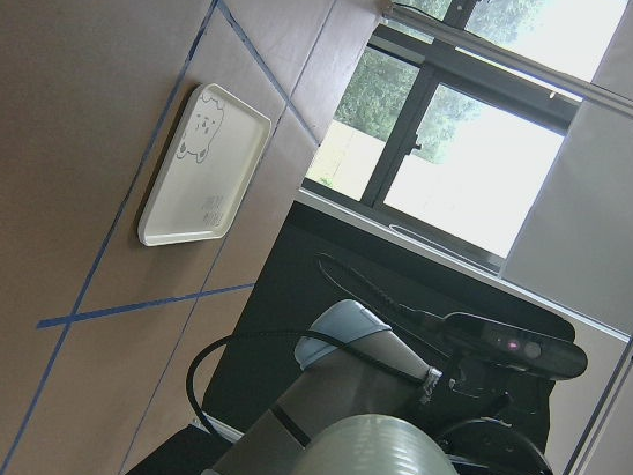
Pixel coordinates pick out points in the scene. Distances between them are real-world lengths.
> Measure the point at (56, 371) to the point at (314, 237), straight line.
62.0 in
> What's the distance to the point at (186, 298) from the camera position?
About 37.9 in.
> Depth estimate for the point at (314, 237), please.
The point at (314, 237) sits about 85.7 in away.
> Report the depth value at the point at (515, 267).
Somewhere near 98.0 in.
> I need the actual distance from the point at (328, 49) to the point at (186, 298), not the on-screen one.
That's roughly 22.4 in.
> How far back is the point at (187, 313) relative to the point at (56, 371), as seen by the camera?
Around 14.3 in deeper.
